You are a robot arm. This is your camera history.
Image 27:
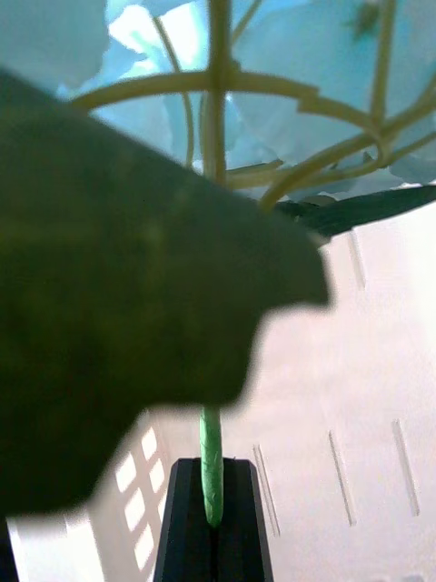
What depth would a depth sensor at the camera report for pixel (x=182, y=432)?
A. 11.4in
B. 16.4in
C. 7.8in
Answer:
A
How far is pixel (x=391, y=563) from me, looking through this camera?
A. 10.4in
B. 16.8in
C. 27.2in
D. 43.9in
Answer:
A
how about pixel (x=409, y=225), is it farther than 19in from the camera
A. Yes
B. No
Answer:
B
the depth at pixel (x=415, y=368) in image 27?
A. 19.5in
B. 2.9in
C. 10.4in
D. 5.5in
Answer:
C
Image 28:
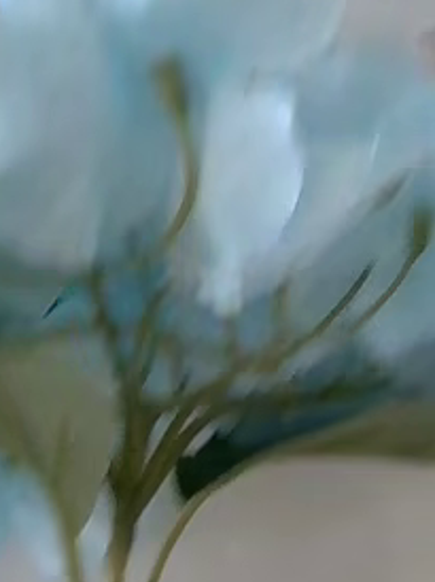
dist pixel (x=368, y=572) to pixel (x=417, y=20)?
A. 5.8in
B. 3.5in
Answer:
A
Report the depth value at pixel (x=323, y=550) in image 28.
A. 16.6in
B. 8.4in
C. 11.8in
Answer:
B
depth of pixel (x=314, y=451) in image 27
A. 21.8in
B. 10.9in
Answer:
B
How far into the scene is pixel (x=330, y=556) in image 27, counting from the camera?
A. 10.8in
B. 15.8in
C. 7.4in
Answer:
A
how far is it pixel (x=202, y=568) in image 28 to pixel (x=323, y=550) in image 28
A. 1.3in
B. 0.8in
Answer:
A
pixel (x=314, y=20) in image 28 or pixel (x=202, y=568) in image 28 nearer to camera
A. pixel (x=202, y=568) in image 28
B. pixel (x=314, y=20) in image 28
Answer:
B
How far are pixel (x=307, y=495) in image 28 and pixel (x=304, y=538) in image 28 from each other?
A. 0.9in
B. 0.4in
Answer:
B
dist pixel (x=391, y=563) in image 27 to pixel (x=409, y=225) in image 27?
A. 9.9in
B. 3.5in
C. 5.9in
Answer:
A
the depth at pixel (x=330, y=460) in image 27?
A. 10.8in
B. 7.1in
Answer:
A
